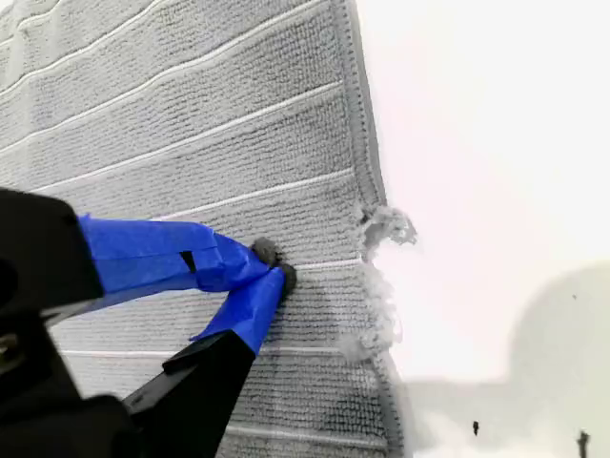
Operator: For this image, determine the depth of the point at (210, 63).
Robot: ~159 mm
Operator: Is the point at (82, 119) at a shallower depth than the point at (527, 93)? Reply YES or NO.
Robot: NO
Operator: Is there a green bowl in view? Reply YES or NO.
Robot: NO
Operator: Estimate how far from the lens the loose tuft located at (386, 230) is. It may not be in the frame, in which case answer "None".
Robot: ~123 mm
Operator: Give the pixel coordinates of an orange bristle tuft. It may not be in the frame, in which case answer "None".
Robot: None
